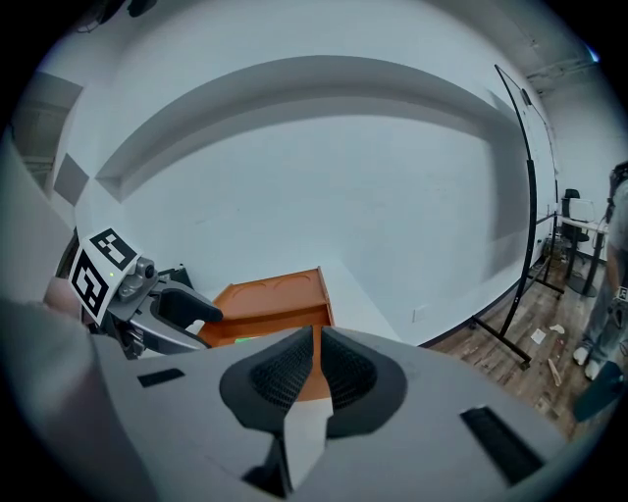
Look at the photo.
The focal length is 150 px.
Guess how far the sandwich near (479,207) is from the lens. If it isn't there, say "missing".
missing
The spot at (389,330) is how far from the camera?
23.9 cm
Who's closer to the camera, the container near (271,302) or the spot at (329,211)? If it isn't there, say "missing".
the container near (271,302)
